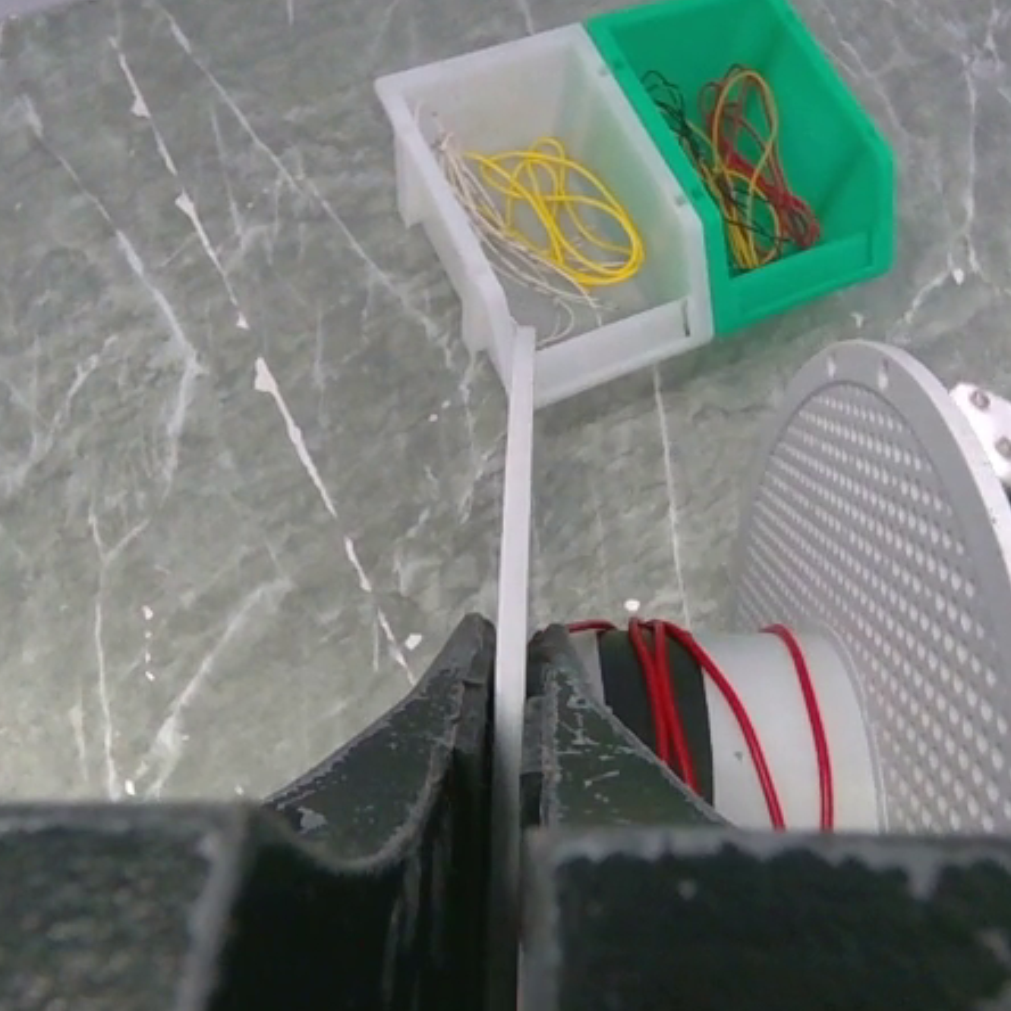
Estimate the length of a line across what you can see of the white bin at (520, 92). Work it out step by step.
Physical span ≈ 18.6 cm
Edge pixels: (469, 54), (627, 370)
Span in pixels = √((627 − 469)² + (370 − 54)²) = 353 px
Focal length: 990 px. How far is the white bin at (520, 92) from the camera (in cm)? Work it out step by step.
Depth = focal length × physical span ÷ span in pixels = 990 × 18.6 ÷ 353 = 52.2 cm
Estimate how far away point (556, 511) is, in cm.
51.9
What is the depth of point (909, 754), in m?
0.15
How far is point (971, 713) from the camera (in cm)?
13.3
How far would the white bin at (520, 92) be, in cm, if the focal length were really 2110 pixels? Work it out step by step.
Depth = focal length × physical span ÷ span in pixels = 2110 × 18.6 ÷ 353 = 111.2 cm
